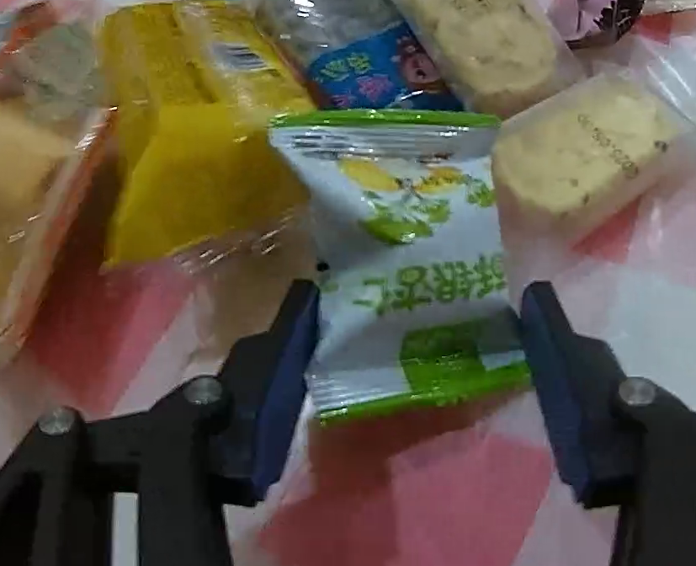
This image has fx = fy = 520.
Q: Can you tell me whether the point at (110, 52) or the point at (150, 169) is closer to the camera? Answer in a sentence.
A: Comparing the point at (110, 52) with the point at (150, 169), the nearer to the camera is the point at (150, 169).
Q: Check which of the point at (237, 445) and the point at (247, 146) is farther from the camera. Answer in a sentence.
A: From the camera's viewpoint, the farther of the point at (237, 445) and the point at (247, 146) is the point at (247, 146).
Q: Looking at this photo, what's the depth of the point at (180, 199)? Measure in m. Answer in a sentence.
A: The point at (180, 199) sits 0.118 m from the camera.
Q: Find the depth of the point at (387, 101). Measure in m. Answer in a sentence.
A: The range from the camera to the point at (387, 101) is 0.152 m.
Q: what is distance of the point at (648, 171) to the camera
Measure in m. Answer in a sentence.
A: From the viewpoint of this photo, the point at (648, 171) is 0.126 m away.
